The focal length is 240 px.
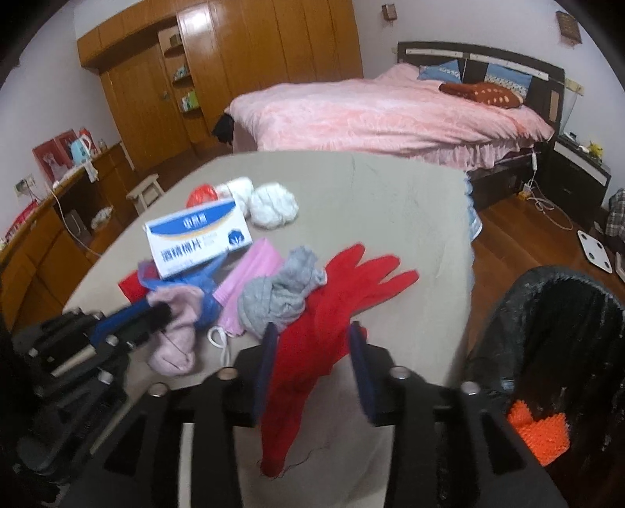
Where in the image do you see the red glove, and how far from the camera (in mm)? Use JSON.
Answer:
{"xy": [332, 313], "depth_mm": 174}

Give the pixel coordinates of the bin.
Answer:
(547,313)

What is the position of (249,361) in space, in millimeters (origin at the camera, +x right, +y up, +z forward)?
(-25, -37, 87)

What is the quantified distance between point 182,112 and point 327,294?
3.431 m

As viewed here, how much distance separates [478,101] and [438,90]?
0.402 meters

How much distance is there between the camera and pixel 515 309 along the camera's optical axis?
12.8cm

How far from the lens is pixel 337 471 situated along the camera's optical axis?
107 mm

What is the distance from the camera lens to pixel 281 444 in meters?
0.119

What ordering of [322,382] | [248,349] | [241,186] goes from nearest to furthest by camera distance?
[248,349] < [322,382] < [241,186]

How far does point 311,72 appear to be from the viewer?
246.0 cm

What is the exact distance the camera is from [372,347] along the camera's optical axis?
3.79 inches

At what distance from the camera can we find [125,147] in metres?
2.415

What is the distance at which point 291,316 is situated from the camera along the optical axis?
173mm

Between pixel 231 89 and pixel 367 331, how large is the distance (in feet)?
10.598

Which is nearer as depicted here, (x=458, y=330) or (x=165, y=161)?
(x=458, y=330)

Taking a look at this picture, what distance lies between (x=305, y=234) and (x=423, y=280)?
13.5cm

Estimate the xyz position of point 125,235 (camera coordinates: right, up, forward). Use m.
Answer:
(-0.374, 0.062, 0.369)

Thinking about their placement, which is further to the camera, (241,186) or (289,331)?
(241,186)

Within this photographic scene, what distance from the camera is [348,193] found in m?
0.311
